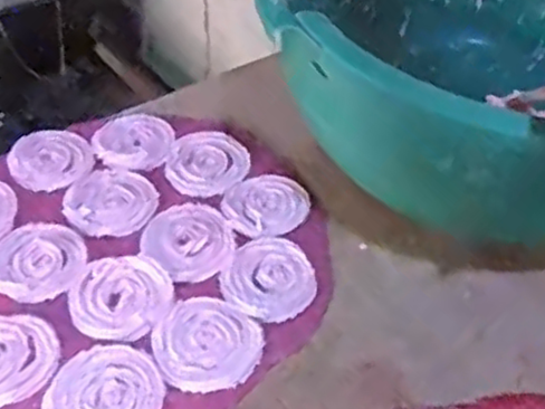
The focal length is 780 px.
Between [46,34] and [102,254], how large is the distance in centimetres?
90.5

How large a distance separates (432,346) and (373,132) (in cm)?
17.2

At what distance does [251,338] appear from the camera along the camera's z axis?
60.5 cm

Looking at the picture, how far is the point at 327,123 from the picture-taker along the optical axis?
2.203 ft

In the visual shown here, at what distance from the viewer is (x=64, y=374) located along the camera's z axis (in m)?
0.584

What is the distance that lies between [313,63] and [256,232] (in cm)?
15.9

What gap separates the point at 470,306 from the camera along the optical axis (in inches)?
25.32

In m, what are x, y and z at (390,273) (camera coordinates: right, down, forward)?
(0.099, 0.056, 0.659)

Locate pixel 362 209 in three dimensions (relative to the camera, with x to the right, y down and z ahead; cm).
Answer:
(8.5, 0.4, 73.5)

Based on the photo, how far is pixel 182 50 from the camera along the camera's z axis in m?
1.557

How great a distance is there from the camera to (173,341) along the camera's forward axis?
0.601 meters

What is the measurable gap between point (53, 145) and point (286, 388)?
0.327 meters

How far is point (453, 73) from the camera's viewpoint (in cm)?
88.5

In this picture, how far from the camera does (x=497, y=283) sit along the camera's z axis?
2.176 feet

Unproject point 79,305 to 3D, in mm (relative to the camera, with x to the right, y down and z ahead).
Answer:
(-147, 76, 623)

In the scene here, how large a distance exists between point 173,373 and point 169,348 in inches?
0.80

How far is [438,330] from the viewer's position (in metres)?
0.622
